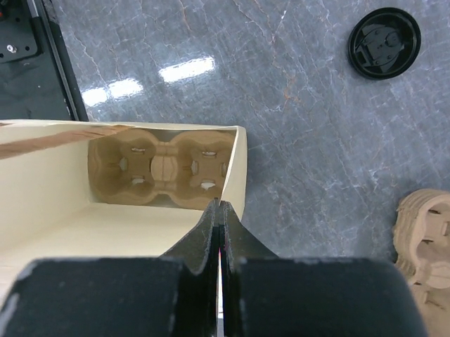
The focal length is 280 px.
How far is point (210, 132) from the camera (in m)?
0.375
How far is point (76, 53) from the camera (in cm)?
40.2
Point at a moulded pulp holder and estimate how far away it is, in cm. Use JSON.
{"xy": [133, 168], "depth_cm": 40.3}
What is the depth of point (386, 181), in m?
0.420
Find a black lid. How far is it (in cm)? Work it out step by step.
Location: (384, 40)
Edges: (361, 20), (408, 67)
Size in pixels = sqrt((408 - 361)**2 + (67 - 20)**2) = 66 px
Real size ~ 9.0 cm
Depth = focal length * real size / size in pixels = 280 * 9.0 / 66 = 38.2 cm
